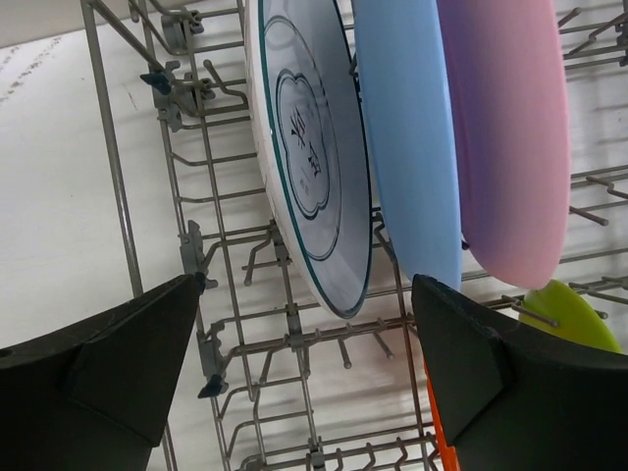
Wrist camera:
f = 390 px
**Question:** To slide the rack located at [197, 103] to the nearest side edge of the photo, which way should it move, right or left?
**Answer:** Left

**Question:** To group a napkin with the rack located at [197, 103], which side of the photo, left or right, should it be placed on?
**Answer:** Left

